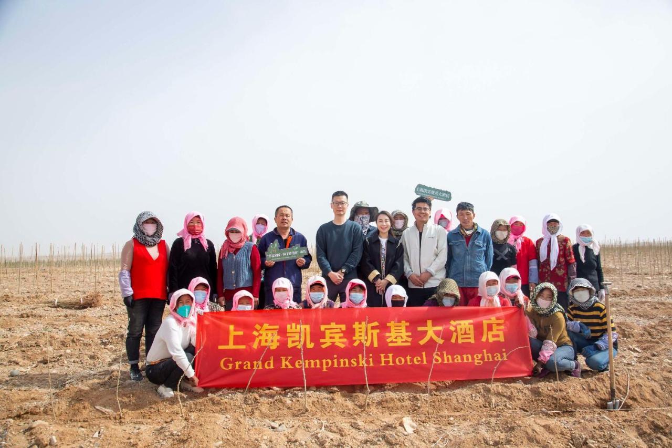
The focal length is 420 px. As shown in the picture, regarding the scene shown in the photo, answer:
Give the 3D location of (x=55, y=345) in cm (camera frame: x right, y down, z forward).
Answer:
(-413, 180, 624)

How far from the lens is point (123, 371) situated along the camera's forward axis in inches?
200

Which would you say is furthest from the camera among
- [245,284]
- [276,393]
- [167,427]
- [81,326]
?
[81,326]

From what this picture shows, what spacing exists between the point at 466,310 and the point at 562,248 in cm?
199

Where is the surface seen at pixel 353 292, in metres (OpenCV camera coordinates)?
(0.20, 0.79, 4.89)

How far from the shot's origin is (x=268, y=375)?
14.1 feet

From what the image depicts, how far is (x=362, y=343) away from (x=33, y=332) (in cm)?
609

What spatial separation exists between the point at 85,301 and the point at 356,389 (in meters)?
8.51

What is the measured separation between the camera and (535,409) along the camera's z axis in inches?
154

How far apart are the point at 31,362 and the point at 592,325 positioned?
6.96 metres

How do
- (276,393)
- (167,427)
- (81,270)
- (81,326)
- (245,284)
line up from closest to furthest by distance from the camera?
(167,427), (276,393), (245,284), (81,326), (81,270)

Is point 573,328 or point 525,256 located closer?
point 573,328

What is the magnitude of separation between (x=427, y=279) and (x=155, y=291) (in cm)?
322

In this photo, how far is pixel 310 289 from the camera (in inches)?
195

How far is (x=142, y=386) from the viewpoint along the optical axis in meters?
4.50

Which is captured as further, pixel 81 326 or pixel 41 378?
pixel 81 326

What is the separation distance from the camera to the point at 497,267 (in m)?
5.72

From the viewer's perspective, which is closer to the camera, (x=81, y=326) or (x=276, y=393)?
(x=276, y=393)

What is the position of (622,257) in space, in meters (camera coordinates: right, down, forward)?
(18.31, 2.11, 27.00)

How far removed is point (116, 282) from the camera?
1591cm

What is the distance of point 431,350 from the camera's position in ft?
14.7

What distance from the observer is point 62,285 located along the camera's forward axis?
48.1 ft

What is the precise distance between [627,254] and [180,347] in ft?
90.0
